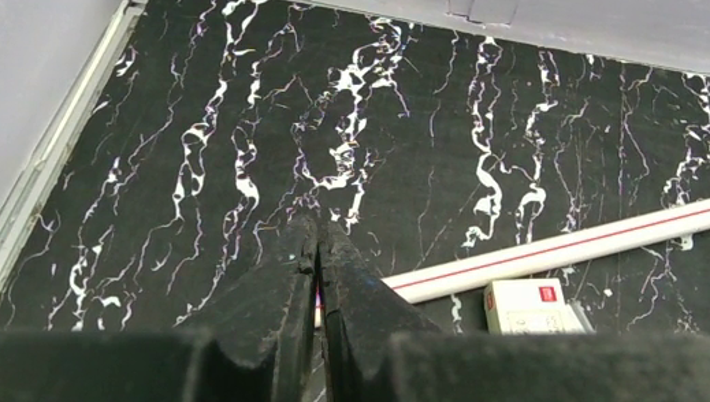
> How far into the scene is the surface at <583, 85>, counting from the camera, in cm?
The surface at <583, 85> has a depth from the camera of 60.3 centimetres.
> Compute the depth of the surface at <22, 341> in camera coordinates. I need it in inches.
The z-distance from the camera to the surface at <22, 341> is 1.3 inches.
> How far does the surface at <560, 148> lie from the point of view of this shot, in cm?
The distance between the lens and the surface at <560, 148> is 56.9 centimetres.
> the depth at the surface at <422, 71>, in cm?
The distance from the camera to the surface at <422, 71> is 60.2 centimetres.
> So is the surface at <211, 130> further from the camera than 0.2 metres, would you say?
yes
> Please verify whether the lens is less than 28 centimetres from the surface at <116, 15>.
no
